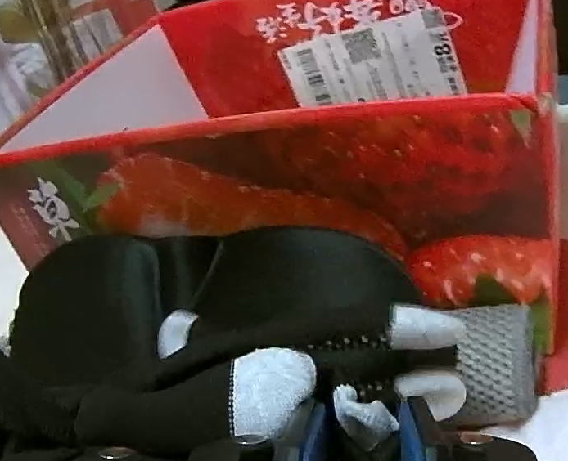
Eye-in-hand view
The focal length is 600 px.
The z-distance from the camera to the black glove at pixel (223, 392) is 0.139 m.
For the point at (113, 91) versus the point at (76, 192), closer to the camera is the point at (76, 192).
Of the point at (496, 271) and the point at (133, 44), the shallower in depth is the point at (496, 271).
The distance from the camera to the point at (293, 43) comes out to 0.448 m.
The point at (324, 332) has a depth from the camera of 0.146 m.
The point at (418, 27) appears at a camera distance of 0.402 m.
